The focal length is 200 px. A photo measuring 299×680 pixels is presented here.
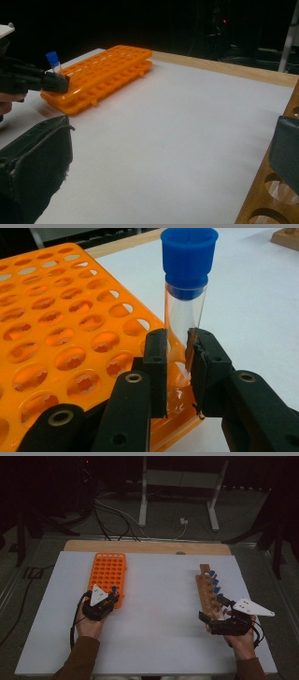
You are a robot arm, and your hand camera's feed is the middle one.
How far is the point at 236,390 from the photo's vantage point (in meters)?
0.064

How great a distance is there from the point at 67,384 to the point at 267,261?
1.031 ft

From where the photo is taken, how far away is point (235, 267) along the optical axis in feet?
0.917

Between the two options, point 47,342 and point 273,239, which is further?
point 273,239

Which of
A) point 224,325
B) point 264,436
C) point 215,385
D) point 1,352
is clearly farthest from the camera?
point 224,325

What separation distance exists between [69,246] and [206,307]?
6.82 inches

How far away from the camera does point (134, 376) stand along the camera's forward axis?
7.3 cm

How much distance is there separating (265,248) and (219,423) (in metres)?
0.306

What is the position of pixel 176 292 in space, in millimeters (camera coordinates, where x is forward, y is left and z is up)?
(61, -8, 14)

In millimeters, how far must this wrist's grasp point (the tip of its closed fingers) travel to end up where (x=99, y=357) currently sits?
45

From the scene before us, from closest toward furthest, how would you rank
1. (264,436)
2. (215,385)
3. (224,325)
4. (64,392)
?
(264,436), (215,385), (64,392), (224,325)

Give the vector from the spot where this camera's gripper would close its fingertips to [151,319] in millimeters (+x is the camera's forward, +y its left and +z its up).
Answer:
(29, 13, 22)

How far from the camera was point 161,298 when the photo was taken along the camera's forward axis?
239mm

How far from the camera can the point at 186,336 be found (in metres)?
0.073

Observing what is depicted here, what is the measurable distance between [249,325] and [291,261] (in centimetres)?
16.8

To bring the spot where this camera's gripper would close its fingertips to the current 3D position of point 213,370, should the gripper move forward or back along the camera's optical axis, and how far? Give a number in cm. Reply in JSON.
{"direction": "back", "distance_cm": 4.1}

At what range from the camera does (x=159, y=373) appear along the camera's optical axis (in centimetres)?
7.5

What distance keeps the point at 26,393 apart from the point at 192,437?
101 millimetres

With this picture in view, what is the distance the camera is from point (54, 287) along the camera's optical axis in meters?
0.178

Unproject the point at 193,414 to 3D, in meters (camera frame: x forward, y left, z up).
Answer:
(0.092, -0.020, -0.034)

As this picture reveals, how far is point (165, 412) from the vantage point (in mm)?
83

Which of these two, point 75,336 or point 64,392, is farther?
point 75,336

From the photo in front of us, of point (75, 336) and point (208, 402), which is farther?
point (75, 336)

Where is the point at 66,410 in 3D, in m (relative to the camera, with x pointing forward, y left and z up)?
(0.061, 0.024, -0.021)

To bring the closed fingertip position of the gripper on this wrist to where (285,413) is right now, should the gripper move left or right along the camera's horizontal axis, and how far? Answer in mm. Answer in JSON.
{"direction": "right", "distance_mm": 22}

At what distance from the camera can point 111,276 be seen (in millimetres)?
185

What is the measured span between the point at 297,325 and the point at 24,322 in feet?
0.792
